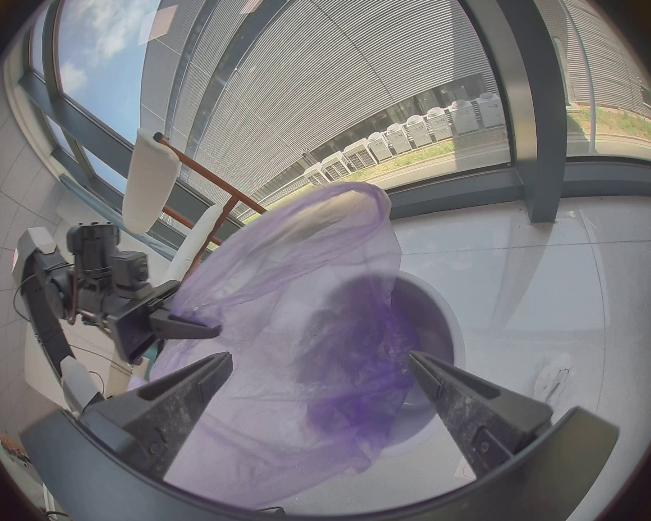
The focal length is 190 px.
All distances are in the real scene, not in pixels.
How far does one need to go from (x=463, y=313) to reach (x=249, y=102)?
81.8 cm

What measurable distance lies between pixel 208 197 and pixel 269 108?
81.0 centimetres

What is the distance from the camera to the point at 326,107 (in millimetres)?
426

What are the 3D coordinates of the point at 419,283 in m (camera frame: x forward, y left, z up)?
(0.199, -0.107, -0.026)

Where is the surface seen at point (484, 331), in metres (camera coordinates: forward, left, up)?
(0.290, -0.317, -0.138)

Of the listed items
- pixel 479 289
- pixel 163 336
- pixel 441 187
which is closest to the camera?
pixel 163 336

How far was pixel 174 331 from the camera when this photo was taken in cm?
13.7

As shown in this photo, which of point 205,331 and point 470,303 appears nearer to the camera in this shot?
point 205,331

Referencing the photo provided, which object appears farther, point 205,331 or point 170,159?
point 170,159

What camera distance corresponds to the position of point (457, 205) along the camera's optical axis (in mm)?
440

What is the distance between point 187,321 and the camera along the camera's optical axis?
145 millimetres

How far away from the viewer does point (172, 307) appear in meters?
0.14

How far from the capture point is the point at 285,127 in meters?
0.52

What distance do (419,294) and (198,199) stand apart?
4.138 feet

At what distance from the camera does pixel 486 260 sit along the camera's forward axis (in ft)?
1.15

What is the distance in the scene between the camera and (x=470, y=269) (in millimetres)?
367

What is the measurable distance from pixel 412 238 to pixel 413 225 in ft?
0.16

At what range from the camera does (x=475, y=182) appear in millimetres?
390

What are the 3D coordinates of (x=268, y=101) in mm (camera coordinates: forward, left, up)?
(443, 167, 477)

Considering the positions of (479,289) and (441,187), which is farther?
(441,187)

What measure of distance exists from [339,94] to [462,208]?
0.45 meters

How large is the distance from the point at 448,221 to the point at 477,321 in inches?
10.87

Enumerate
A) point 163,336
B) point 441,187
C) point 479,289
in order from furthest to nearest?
1. point 441,187
2. point 479,289
3. point 163,336
